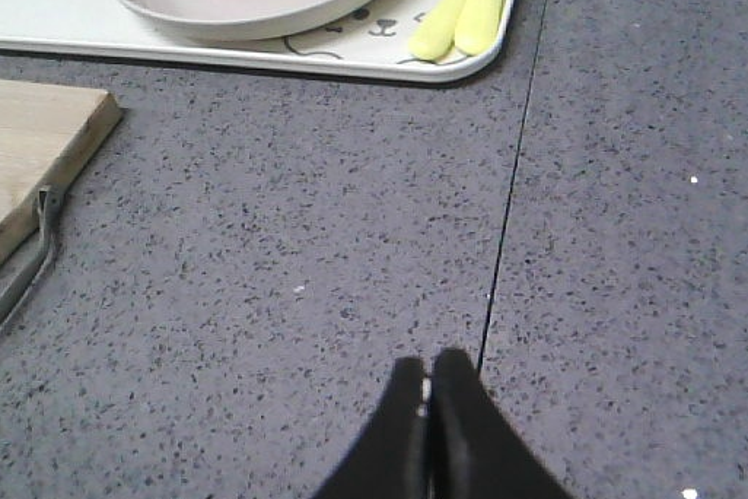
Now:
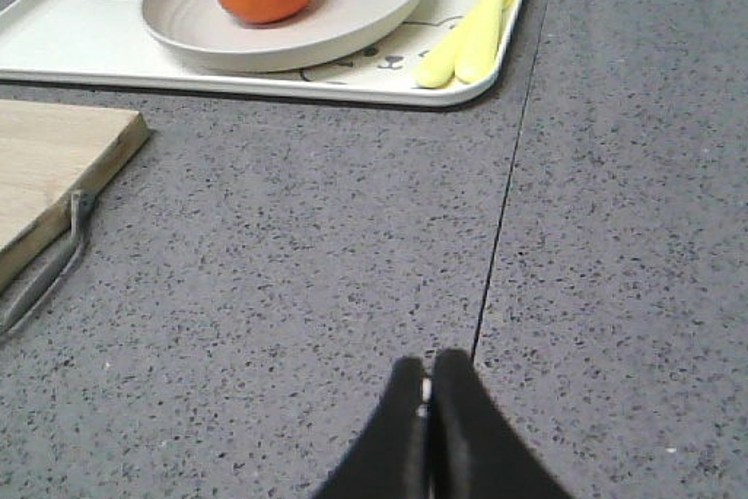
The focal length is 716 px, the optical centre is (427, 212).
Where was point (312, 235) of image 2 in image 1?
[301, 238]
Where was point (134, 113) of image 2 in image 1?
[103, 92]
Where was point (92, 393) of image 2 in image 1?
[70, 423]
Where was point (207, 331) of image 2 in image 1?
[191, 352]
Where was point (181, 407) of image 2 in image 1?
[165, 441]
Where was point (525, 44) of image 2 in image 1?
[531, 4]
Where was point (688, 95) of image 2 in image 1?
[710, 68]
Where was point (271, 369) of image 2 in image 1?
[261, 398]
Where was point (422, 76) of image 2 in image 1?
[417, 47]
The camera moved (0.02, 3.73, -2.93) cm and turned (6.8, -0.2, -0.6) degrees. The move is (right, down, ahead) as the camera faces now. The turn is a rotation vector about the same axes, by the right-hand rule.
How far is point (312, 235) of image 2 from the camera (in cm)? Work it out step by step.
Same point in image 1: (301, 238)
Lens distortion: small
Without the rotation = (301, 238) rotated by (-6.8, 0.2, 0.6) degrees = (301, 322)
Shift in y = 322 - 235 = 87 px
Pixels from centre = 322 - 212 = 110 px
Depth = (focal length * move down - pixels from centre * move ahead) / shift = (716 * 3.73 - 110 * (-2.93)) / 87 = (2670.68 - (-322.3)) / 87 = 2992.98 / 87 = 34.4 cm
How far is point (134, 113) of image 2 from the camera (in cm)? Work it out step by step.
Same point in image 1: (103, 92)
Lens distortion: small
Without the rotation = (103, 92) rotated by (-6.8, 0.2, 0.6) degrees = (111, 175)
Shift in y = 175 - 113 = 62 px
Pixels from centre = 175 - 212 = -37 px
Depth = (focal length * move down - pixels from centre * move ahead) / shift = (716 * 3.73 - (-37) * (-2.93)) / 62 = (2670.68 - 108.41) / 62 = 2562.27 / 62 = 41.3 cm
